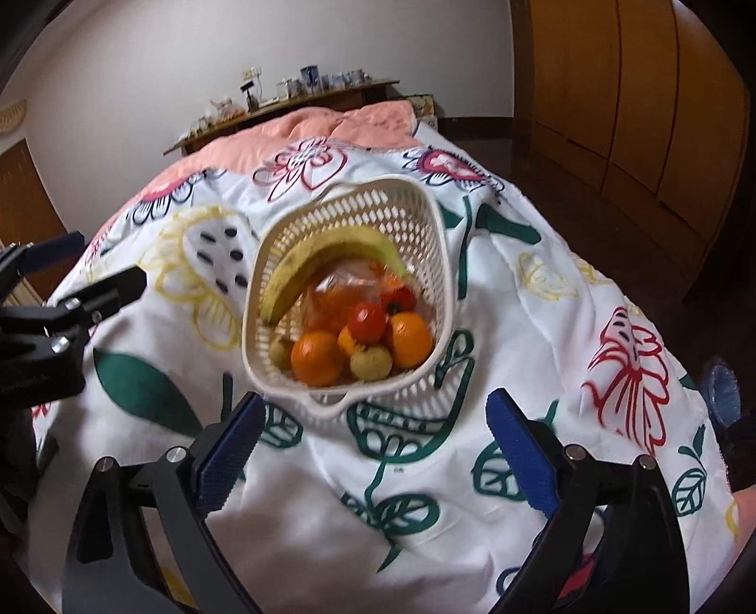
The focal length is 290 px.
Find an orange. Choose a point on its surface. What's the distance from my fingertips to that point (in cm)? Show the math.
Where the fingertips would meet: pixel (377, 391), depth ≈ 12.9 cm
Orange: pixel (319, 361), depth ≈ 19.5 cm
Forward = object depth - fingertip depth = 19.5 - 12.9 = 6.6 cm
Right of the fingertips ≈ -3.9 cm
Down from the fingertips ≈ -0.2 cm
Straight-line distance = √(forward² + right² + down²) = √(6.6² + (-3.9)² + (-0.2)²) = 7.7 cm
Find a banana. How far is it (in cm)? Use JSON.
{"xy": [347, 242], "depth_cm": 22.3}
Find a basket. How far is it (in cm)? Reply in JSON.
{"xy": [395, 205], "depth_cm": 23.1}
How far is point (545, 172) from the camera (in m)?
1.665
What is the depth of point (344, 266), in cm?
22.7
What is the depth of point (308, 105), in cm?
179.3
